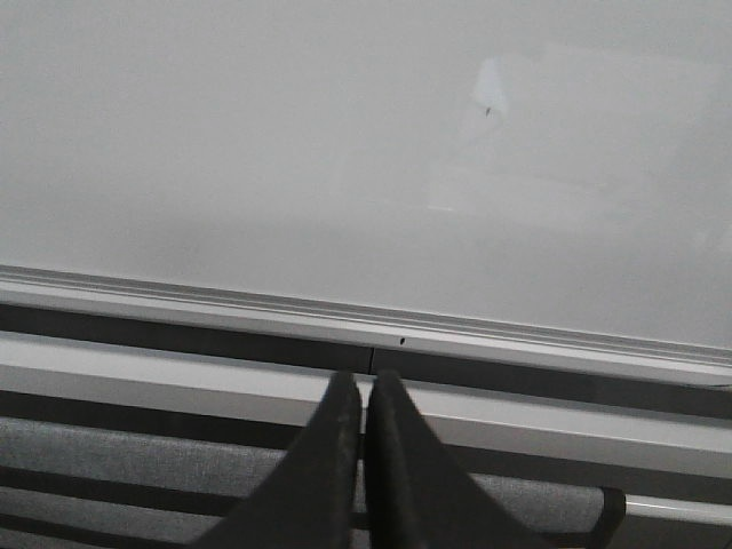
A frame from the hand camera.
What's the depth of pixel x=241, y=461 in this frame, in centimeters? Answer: 29 cm
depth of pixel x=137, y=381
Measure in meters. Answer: 0.28 m
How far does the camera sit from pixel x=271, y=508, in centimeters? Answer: 7 cm
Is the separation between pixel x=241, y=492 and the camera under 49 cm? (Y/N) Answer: Y
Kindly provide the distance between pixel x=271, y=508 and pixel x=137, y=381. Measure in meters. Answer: 0.24 m
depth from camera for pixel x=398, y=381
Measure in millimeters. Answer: 105 mm
